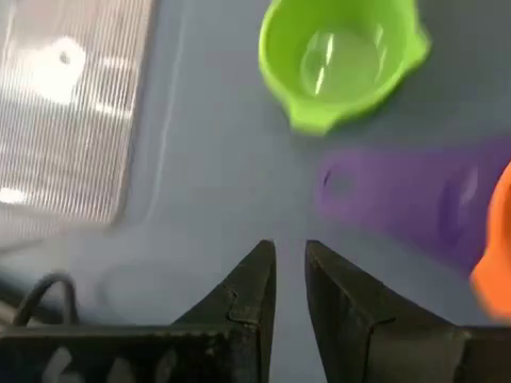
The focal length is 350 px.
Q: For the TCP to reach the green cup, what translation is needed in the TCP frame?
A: 3.0 centimeters right, 6.6 centimeters up and 8.5 centimeters forward
